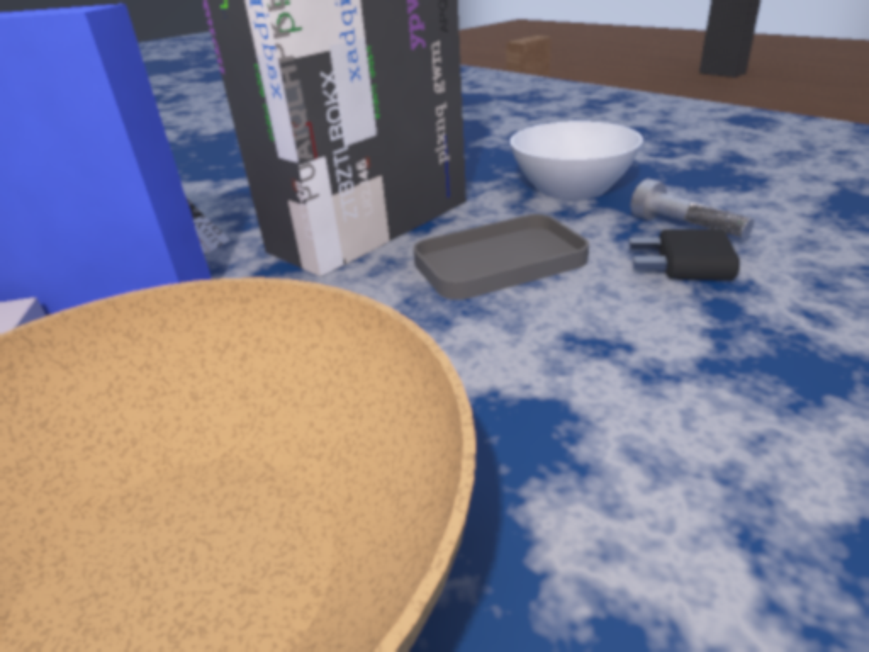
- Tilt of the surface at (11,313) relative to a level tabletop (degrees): 1
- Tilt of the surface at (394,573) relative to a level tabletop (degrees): 44
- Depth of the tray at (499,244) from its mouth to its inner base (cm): 0.8
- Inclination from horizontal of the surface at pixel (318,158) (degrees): 90
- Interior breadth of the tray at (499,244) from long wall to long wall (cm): 5.2
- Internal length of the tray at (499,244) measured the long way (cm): 8.4
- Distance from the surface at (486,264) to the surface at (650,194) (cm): 11.1
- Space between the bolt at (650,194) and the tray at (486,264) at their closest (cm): 4.8
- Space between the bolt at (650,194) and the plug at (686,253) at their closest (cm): 0.5
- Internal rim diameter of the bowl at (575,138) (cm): 8.2
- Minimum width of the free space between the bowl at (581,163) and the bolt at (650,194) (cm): 2.2
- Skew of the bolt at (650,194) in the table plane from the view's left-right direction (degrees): 51
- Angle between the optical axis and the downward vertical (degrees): 57
